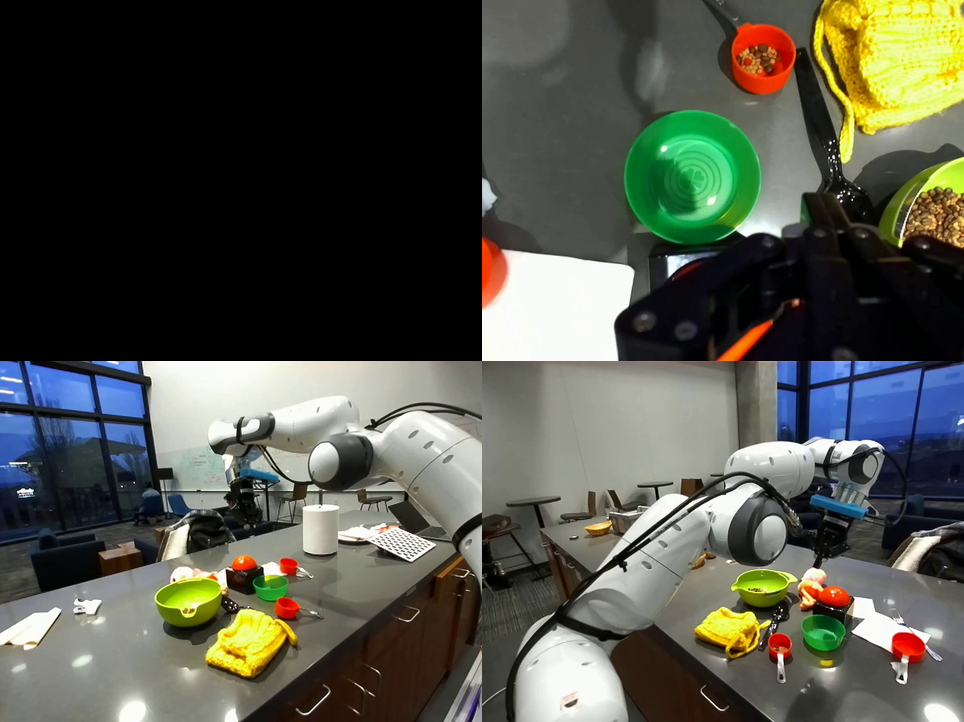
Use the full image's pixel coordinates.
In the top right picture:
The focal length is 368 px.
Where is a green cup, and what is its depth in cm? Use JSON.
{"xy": [692, 175], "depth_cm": 36.8}
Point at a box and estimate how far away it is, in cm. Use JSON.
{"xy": [659, 268], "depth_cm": 28.9}
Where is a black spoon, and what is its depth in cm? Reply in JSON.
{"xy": [816, 110], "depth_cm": 39.4}
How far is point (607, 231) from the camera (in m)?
0.352
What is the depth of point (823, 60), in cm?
40.2
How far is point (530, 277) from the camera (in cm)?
33.3
